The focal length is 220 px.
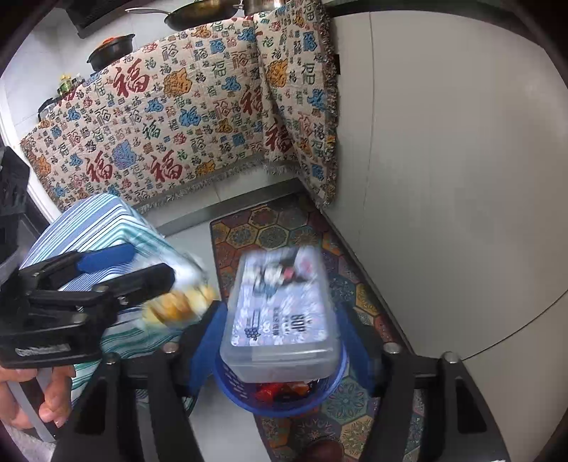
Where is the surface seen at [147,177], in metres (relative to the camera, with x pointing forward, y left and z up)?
(0.669, 0.487, 0.249)

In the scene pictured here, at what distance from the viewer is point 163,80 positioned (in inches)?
17.80

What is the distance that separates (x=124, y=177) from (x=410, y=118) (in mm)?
860

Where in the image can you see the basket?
[330, 386]

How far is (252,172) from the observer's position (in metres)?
0.843

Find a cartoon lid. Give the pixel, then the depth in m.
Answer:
(280, 313), 0.115 m

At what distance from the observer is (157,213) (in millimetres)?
822

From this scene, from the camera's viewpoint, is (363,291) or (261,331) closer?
(261,331)

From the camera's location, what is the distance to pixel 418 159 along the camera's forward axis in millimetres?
270

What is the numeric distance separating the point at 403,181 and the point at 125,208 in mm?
547

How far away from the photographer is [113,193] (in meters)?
0.641

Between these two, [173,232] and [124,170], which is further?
[173,232]

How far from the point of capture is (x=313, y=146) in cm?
53.0

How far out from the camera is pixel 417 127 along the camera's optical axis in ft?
0.793

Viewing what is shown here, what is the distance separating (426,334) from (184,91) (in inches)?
36.71

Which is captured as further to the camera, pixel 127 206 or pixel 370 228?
pixel 370 228

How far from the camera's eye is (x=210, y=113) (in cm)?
59.8

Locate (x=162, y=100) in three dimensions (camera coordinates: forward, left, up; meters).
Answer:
(0.503, 0.371, 0.456)

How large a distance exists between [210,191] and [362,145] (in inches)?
24.98
